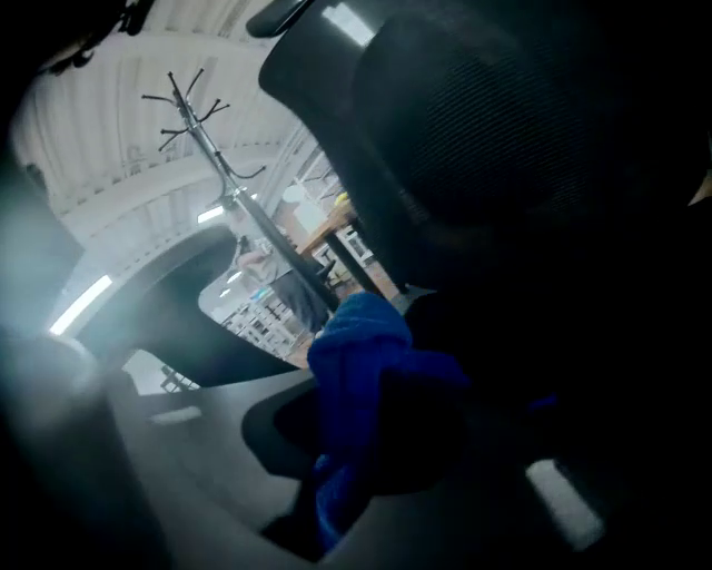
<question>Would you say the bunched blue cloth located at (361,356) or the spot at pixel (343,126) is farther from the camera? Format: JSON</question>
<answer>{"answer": "spot at pixel (343,126)"}</answer>
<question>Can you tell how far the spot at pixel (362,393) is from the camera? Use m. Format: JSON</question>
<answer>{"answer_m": 0.072}</answer>
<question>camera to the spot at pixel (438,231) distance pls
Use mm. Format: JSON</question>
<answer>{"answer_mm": 150}</answer>
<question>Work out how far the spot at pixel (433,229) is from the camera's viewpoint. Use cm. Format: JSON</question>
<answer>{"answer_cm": 15.1}</answer>
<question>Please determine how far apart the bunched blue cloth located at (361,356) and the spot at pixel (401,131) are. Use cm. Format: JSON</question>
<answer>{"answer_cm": 16.5}</answer>
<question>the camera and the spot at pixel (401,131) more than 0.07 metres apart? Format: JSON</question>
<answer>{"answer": true}</answer>
